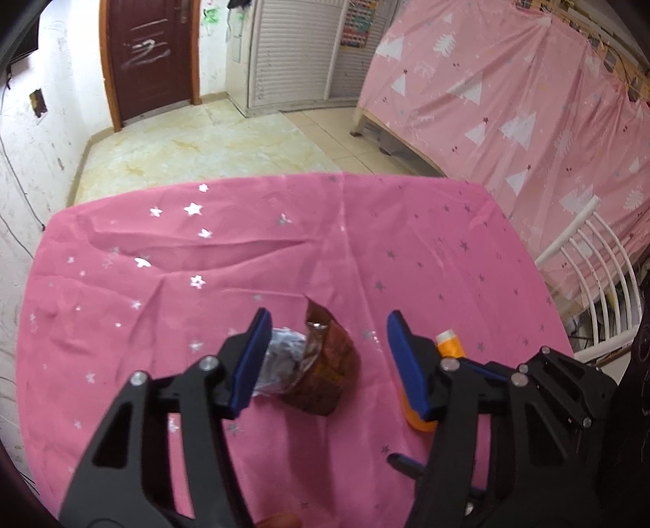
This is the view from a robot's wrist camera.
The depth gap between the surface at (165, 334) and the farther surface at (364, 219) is 8.9 centimeters.
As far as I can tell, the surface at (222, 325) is 14.4 centimeters from the camera.
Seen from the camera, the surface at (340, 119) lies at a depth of 198.0 centimeters.
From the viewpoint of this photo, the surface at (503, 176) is 104.2 centimeters away.
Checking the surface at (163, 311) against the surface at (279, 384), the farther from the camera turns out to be the surface at (163, 311).
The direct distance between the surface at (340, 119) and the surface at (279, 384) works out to 226.5 centimeters.
